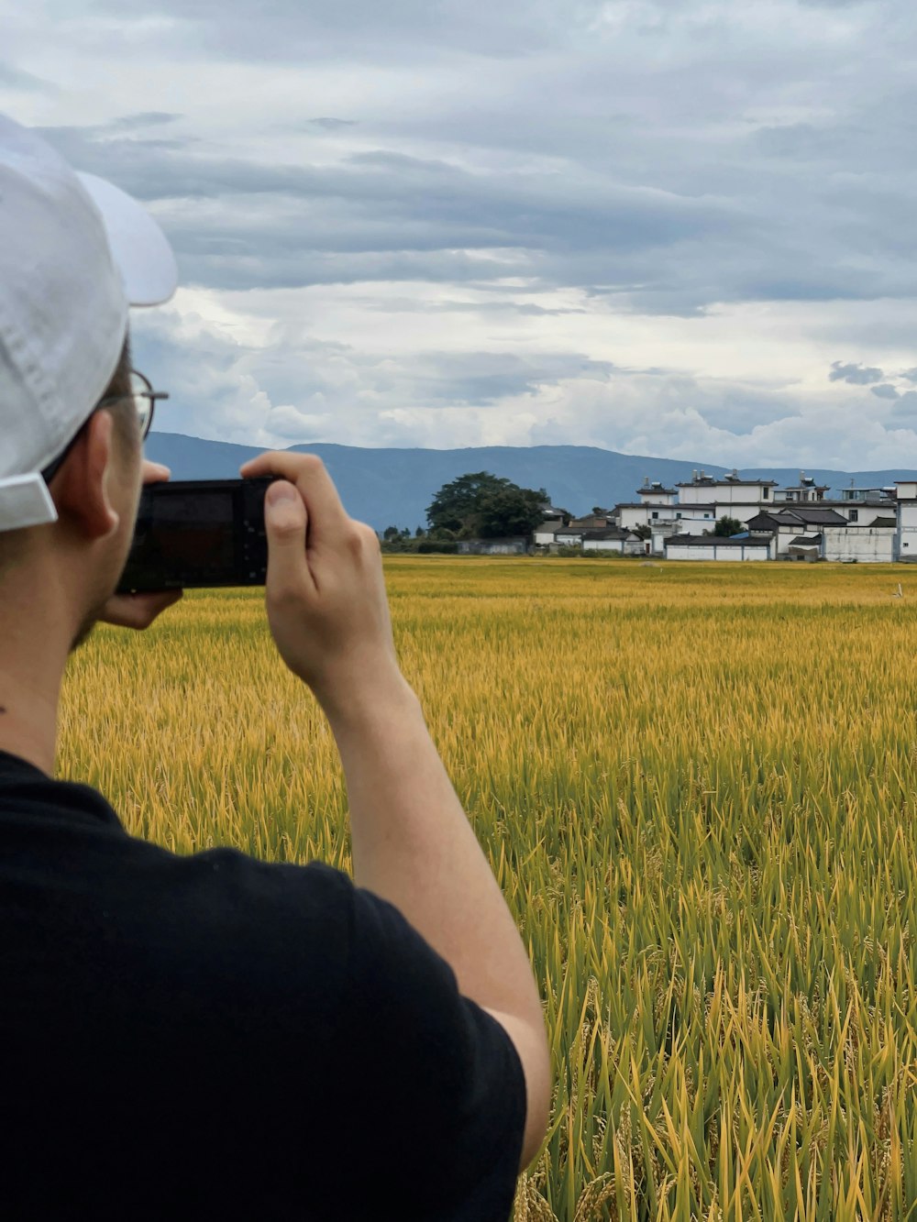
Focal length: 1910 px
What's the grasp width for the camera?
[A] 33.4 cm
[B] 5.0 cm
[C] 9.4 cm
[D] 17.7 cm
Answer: [C] 9.4 cm
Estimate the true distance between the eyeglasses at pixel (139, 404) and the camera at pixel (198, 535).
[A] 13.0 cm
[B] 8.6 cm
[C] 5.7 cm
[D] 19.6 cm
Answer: [D] 19.6 cm
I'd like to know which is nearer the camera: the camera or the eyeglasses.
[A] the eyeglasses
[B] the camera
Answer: [A] the eyeglasses
